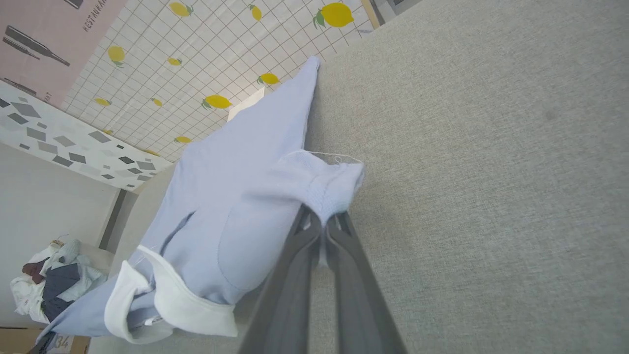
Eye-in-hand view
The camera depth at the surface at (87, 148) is 1.22 m.
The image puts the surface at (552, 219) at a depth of 0.16 m.
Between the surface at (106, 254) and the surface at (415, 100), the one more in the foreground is the surface at (415, 100).
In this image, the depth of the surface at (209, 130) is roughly 1.18 m.
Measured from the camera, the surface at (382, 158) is 0.24 m away.
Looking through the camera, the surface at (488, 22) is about 0.24 m away.
